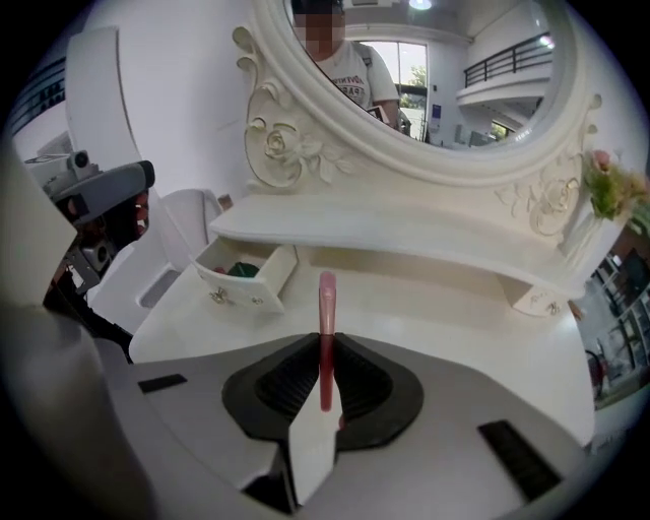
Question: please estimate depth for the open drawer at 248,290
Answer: 6.8 in

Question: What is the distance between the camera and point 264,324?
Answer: 7.8 in

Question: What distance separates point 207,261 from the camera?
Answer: 8.8 in

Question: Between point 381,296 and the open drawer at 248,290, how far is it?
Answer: 7.3 in

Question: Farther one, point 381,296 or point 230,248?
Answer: point 230,248

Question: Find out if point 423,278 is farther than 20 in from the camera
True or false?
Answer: false

